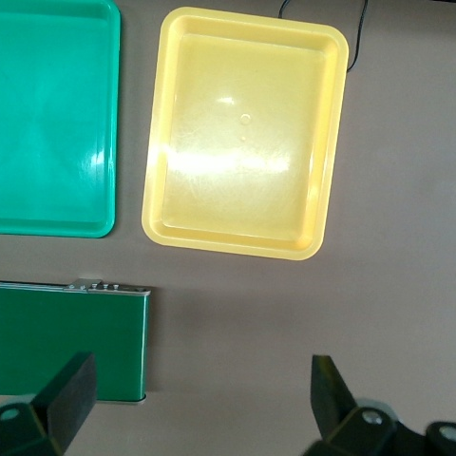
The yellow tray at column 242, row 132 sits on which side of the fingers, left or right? right
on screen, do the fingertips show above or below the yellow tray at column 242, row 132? below
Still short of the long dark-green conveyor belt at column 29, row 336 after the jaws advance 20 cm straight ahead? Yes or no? yes
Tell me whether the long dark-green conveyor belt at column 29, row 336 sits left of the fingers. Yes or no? yes
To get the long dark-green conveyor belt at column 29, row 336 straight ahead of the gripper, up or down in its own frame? down
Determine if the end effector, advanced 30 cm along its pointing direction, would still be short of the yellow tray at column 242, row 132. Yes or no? yes
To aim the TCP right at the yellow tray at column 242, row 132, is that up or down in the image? up
